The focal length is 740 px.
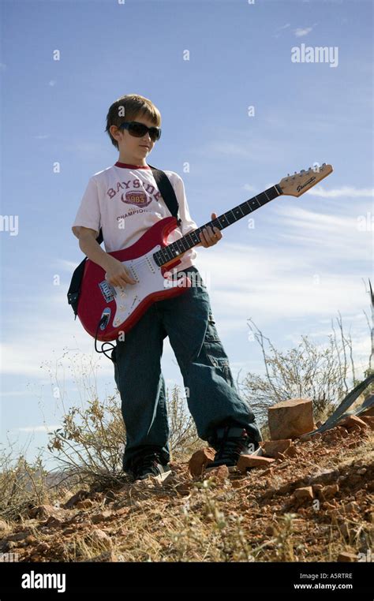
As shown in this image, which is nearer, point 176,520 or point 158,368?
point 176,520

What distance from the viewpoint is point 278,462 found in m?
4.36

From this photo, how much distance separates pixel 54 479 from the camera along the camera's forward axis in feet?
20.2

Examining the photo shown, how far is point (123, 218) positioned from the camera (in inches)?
196

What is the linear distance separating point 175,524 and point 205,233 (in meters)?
1.97

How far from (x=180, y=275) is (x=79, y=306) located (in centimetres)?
76

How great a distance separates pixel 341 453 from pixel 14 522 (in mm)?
2454

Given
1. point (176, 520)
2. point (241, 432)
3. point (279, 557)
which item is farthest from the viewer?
point (241, 432)

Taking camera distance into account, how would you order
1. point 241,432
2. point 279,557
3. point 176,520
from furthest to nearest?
point 241,432
point 176,520
point 279,557

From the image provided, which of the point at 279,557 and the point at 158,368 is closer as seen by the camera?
the point at 279,557

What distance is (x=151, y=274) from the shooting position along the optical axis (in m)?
4.81

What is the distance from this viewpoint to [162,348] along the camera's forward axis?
5.09m

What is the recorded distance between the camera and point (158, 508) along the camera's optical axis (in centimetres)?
387

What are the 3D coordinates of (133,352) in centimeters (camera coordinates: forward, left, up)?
(493, 35, -35)

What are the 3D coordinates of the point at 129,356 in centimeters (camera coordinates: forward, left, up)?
(495, 38, -37)

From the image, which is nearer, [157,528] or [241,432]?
[157,528]

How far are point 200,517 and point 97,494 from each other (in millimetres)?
1563

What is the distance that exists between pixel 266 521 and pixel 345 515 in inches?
14.1

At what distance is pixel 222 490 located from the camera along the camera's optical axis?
3846mm

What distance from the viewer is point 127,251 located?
194 inches

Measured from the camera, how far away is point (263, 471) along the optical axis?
4176mm

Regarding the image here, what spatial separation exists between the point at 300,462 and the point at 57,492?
259cm

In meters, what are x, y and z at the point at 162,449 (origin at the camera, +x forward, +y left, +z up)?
(5.11, 0.17, -1.02)
